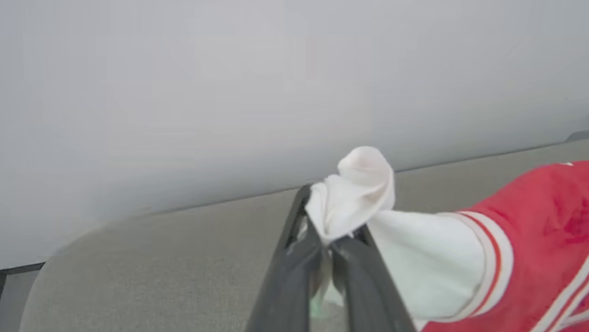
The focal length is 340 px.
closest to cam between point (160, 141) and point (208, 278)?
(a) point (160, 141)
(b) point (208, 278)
b
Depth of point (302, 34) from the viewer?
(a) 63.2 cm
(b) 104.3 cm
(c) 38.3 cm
c
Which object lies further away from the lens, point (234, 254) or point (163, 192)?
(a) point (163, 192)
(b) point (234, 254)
a
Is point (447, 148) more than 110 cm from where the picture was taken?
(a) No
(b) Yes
a
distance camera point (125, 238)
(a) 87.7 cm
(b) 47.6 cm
b
